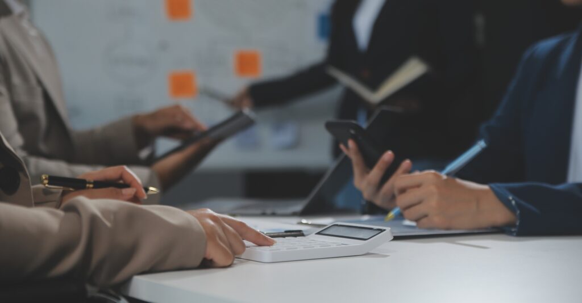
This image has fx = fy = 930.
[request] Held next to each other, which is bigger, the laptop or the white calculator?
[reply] laptop
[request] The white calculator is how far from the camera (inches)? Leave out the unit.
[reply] 35.8
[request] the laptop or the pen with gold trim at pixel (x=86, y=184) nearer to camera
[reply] pen with gold trim
